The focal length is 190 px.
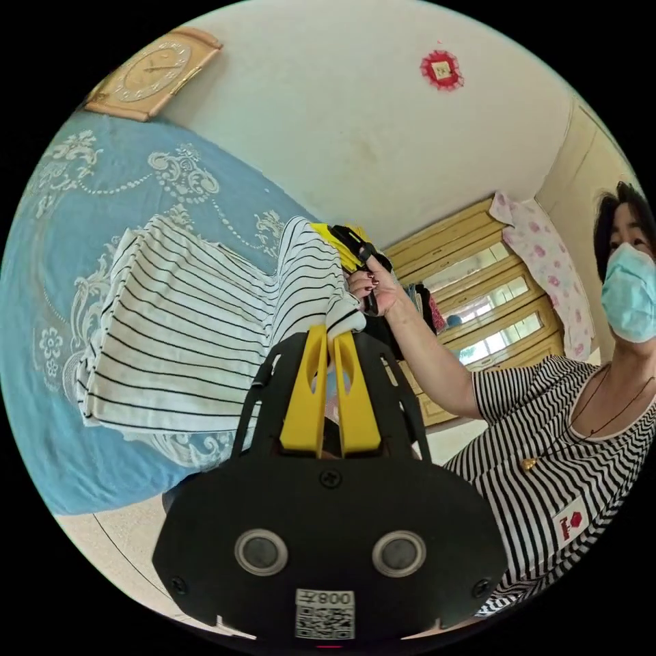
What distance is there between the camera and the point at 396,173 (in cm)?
101.3

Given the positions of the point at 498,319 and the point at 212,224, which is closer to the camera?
the point at 212,224

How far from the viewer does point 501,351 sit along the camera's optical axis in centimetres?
146.9

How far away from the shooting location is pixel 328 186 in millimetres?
999

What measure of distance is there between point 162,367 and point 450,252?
2237mm

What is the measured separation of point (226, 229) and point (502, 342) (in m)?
2.30

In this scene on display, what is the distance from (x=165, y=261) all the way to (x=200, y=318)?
0.13m

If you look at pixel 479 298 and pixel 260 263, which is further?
pixel 479 298

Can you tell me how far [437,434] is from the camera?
5.646 feet

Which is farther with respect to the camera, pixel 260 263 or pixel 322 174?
pixel 322 174

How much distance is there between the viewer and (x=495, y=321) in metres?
1.50

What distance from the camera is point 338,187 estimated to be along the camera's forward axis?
103.5 cm

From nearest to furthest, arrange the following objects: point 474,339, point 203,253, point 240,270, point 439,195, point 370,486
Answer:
point 370,486 < point 203,253 < point 240,270 < point 439,195 < point 474,339

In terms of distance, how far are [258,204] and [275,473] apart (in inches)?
33.21

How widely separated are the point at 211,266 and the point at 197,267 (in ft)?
0.12

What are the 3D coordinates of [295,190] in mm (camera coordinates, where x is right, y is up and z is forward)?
(-212, 858, 949)

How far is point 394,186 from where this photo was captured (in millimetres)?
1129

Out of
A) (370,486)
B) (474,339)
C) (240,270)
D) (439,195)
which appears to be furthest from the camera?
(474,339)

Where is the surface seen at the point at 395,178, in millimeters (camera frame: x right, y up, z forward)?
(458, 1105, 1055)

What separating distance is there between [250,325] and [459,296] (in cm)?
198.6

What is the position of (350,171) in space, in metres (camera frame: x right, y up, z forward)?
(0.123, 0.998, 0.930)

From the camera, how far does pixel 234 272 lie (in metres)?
0.41

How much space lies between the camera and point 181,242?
0.963 ft
